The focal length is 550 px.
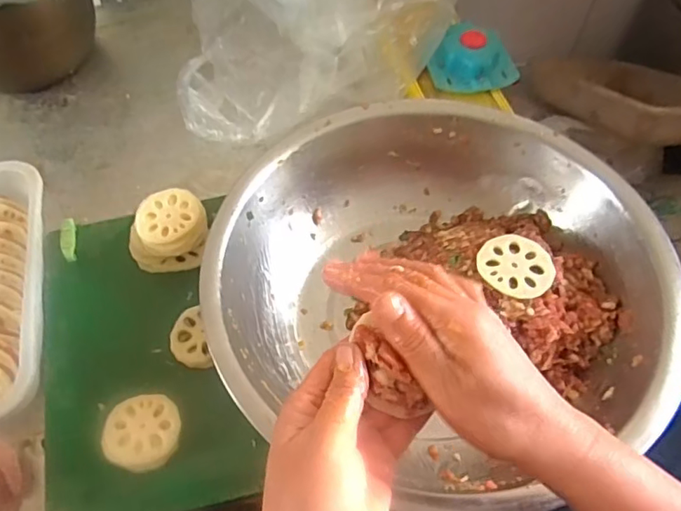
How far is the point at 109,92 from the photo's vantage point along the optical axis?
2.382ft

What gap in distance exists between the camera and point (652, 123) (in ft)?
2.81

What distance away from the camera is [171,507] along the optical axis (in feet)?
1.42

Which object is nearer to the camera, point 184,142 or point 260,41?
point 184,142

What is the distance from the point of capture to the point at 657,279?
0.47m

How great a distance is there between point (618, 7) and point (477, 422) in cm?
107.6

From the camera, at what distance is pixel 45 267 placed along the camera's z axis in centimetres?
54.8

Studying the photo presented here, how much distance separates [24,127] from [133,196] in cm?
19.9

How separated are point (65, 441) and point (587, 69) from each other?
3.674 ft

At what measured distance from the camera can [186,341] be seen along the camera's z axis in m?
0.50

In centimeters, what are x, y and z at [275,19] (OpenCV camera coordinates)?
(-7.5, -26.3, 63.3)

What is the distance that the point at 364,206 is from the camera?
0.59 meters

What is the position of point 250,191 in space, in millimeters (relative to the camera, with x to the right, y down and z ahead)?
(-83, -57, 503)

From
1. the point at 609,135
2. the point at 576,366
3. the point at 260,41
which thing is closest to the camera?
the point at 576,366

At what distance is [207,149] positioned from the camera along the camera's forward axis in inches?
26.07

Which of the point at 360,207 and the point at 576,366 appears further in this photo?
the point at 360,207

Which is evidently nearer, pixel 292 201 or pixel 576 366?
pixel 576 366

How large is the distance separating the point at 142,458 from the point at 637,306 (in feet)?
1.41

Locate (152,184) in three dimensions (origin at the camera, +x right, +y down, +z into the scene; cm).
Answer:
(-22.4, -8.3, 64.3)

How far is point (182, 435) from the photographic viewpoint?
46.1 cm

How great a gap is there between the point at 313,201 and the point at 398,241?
0.10 metres

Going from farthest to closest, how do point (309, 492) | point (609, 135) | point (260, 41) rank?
point (609, 135)
point (260, 41)
point (309, 492)

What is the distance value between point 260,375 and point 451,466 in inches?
6.59
